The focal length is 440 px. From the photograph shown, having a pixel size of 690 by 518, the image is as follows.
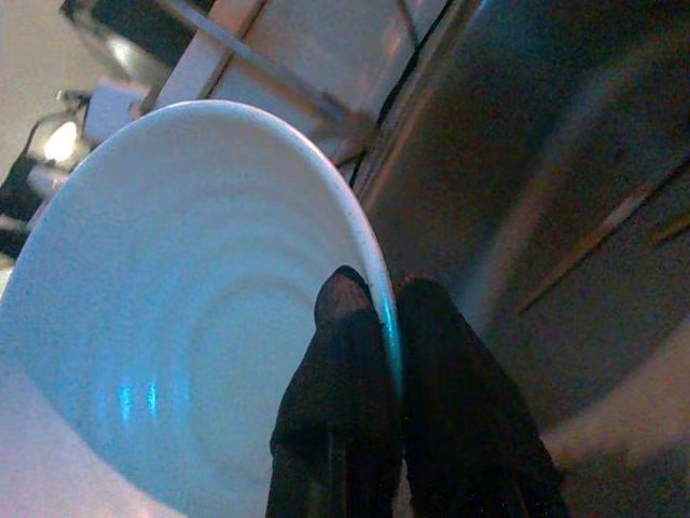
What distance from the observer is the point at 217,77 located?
470 mm

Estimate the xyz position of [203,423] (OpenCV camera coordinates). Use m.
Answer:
(-0.051, 0.057, 0.155)

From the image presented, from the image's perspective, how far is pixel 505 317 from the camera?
1.382ft

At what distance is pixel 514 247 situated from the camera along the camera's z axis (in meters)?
0.447

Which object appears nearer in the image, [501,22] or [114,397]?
[114,397]

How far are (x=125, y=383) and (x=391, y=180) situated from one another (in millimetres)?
330

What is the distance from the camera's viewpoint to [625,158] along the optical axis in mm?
395

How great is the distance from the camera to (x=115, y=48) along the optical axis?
52.3 centimetres

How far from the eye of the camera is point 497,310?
1.421 feet

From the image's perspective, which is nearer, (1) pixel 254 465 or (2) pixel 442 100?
(1) pixel 254 465

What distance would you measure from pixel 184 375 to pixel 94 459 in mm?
43

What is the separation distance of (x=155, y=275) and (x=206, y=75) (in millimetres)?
366

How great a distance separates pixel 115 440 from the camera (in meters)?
0.161

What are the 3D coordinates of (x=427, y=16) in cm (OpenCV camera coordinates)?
(9.6, -30.4, 54.3)

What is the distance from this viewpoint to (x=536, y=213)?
1.464 ft

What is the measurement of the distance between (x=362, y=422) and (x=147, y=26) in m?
0.584

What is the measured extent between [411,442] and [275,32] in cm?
52.4

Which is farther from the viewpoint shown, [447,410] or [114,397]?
[114,397]

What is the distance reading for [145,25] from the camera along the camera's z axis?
0.506 m

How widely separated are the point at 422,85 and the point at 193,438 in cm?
42.4

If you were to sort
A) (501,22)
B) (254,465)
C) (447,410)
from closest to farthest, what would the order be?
1. (447,410)
2. (254,465)
3. (501,22)

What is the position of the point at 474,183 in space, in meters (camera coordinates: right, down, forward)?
(0.129, -0.080, 0.455)

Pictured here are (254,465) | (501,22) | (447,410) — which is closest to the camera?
(447,410)
